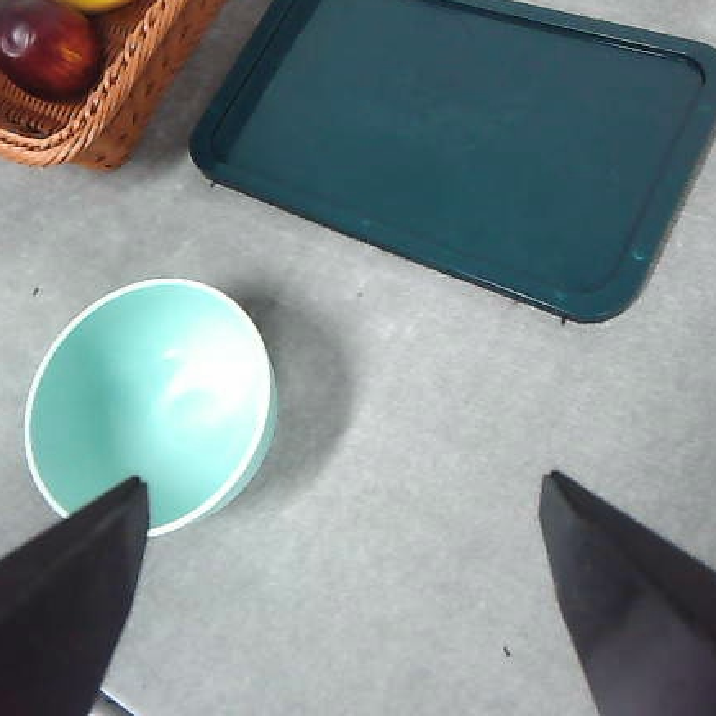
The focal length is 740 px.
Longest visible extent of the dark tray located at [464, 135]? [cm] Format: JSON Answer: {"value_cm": 27.1}
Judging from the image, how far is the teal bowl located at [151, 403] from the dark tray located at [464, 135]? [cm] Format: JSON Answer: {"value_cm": 22.1}
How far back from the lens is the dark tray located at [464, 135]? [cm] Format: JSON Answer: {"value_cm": 40.2}
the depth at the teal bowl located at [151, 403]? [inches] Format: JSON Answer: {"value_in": 15.3}
